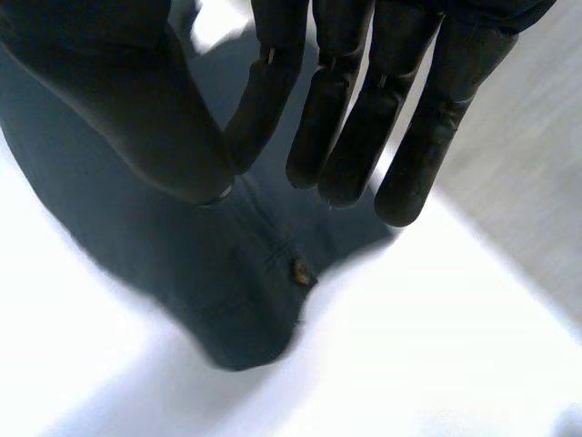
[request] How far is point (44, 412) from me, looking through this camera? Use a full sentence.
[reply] Seen from the camera, point (44, 412) lies at a depth of 7.5 in.
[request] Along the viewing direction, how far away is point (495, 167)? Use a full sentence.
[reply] The camera is separated from point (495, 167) by 21.3 in.
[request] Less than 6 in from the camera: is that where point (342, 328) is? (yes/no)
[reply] no
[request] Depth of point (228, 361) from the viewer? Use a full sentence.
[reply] The camera's distance to point (228, 361) comes out to 10.1 in.
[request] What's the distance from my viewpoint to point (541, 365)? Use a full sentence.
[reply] The z-distance from the camera to point (541, 365) is 17.3 in.
